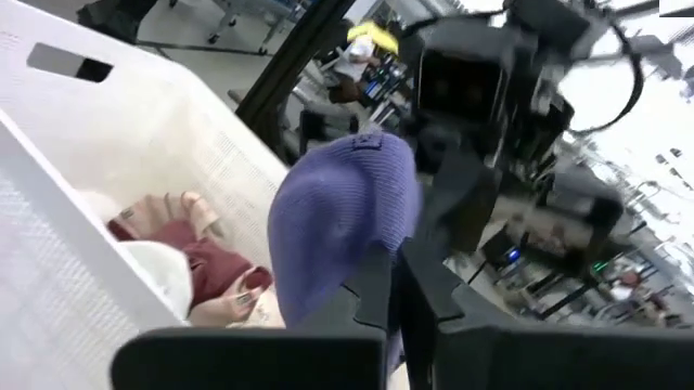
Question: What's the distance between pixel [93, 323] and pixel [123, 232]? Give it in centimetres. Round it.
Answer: 27

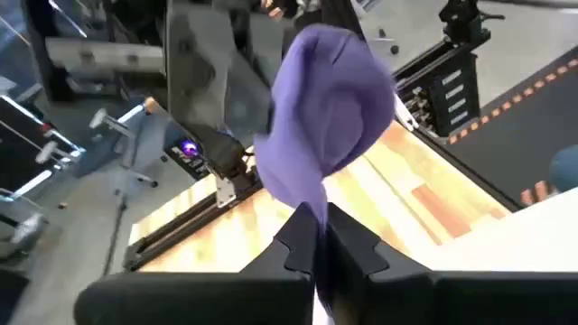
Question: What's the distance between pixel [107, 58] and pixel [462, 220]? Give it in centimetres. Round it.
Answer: 46

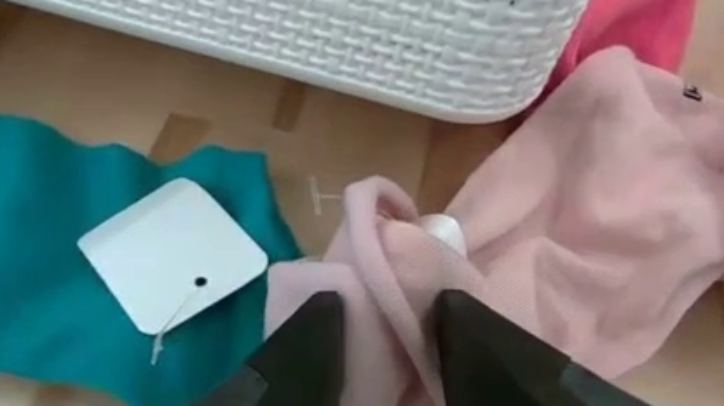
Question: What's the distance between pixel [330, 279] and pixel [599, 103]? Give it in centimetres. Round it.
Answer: 9

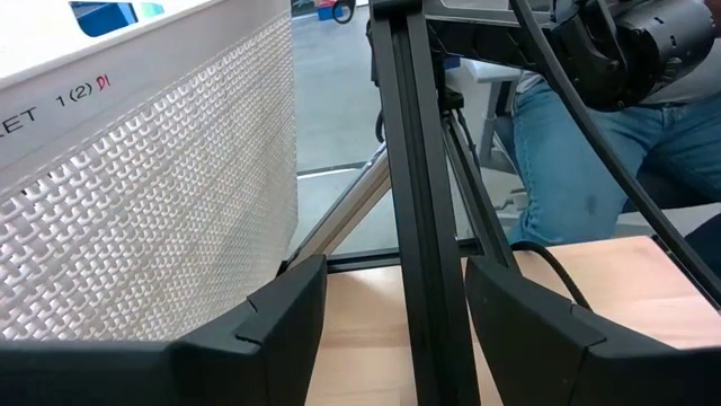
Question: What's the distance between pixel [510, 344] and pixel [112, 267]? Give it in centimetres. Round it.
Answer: 12

